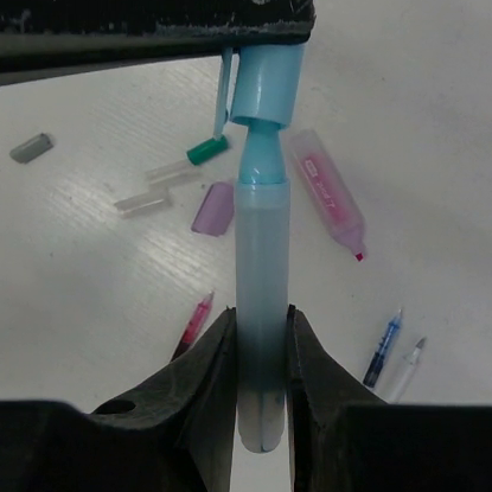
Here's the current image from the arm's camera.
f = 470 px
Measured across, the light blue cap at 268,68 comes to 1.5 centimeters.
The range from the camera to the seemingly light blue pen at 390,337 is 35.7 centimeters.
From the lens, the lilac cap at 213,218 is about 34.6 centimeters away.
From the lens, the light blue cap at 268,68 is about 10.7 centimeters away.
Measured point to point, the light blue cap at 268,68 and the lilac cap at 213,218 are 24.4 centimeters apart.
